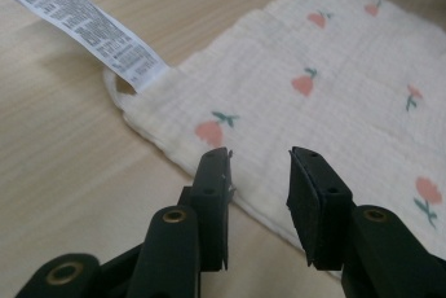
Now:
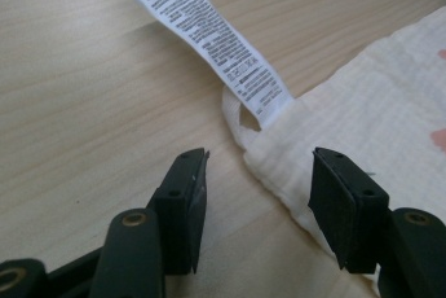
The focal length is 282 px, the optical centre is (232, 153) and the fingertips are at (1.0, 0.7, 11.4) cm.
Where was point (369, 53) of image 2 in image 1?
[240, 24]
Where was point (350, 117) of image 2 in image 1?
[222, 75]
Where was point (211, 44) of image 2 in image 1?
[84, 29]
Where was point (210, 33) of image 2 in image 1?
[82, 19]
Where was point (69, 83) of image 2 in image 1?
out of view
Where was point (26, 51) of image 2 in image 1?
out of view
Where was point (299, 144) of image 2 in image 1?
[173, 101]
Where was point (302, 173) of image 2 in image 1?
[172, 121]
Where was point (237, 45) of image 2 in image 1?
[110, 28]
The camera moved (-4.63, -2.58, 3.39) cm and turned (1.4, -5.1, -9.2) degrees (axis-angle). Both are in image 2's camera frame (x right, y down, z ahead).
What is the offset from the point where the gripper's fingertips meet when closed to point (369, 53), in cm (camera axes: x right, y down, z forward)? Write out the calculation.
In image 1: (240, 24)
Lens distortion: small
With the camera's turn undone = (240, 24) rotated by (-1.4, 5.1, 9.2) degrees = (285, 36)
Shift in x = 285 - 369 = -84 px
Pixels from centre = 285 - 232 = 53 px
Depth = (focal length * move right - pixels from centre * move ahead) / shift = (282 * (-4.63) - 53 * 3.39) / (-84) = (-1305.66 - 179.67) / (-84) = -1485.33 / (-84) = 17.7 cm
Right of the camera = (x - centre x) * depth / focal length = (369 - 232) * 17.7 / 282 = 8.6 cm
Down from the camera = (y - centre y) * depth / focal length = (53 - 153) * 17.7 / 282 = -6.3 cm
From the fingertips = (right, down, depth) - fingertips = (8.6, -6.3, 17.7) - (1.0, 0.7, 11.4) = (7.6, -7.0, 6.3) cm
Between the fingers? no
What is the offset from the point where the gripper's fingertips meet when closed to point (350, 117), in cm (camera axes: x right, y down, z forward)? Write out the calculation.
In image 1: (222, 75)
Lens distortion: small
With the camera's turn undone = (222, 75) rotated by (-1.4, 5.1, 9.2) degrees = (259, 84)
Shift in x = 259 - 350 = -91 px
Pixels from centre = 259 - 232 = 27 px
Depth = (focal length * move right - pixels from centre * move ahead) / shift = (282 * (-4.63) - 27 * 3.39) / (-91) = (-1305.66 - 91.53) / (-91) = -1397.19 / (-91) = 15.4 cm
Right of the camera = (x - centre x) * depth / focal length = (350 - 232) * 15.4 / 282 = 6.4 cm
Down from the camera = (y - centre y) * depth / focal length = (117 - 153) * 15.4 / 282 = -2.0 cm
From the fingertips = (right, down, depth) - fingertips = (6.4, -2.0, 15.4) - (1.0, 0.7, 11.4) = (5.4, -2.7, 4.0) cm
Between the fingers? no
